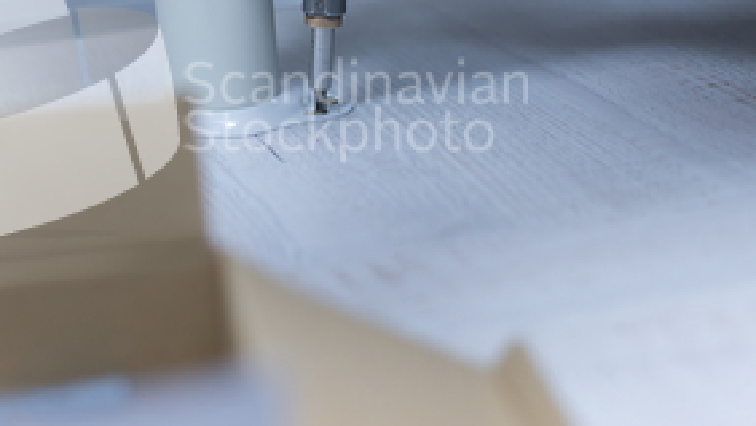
Checking: how far is the drill bit from my camera right now?
=> 81.8 centimeters
How do the point at (306, 333) and the point at (242, 73) compare, which is closer to the camera?
=> the point at (306, 333)
How far away does the point at (489, 290) sit from the point where this was shot?
=> 61.3 centimeters
For the log: distance between the point at (489, 290) and the drill bit @ (323, 65)?
=> 22.7 centimeters
Give me the depth of the point at (9, 325).
=> 64.2 centimeters
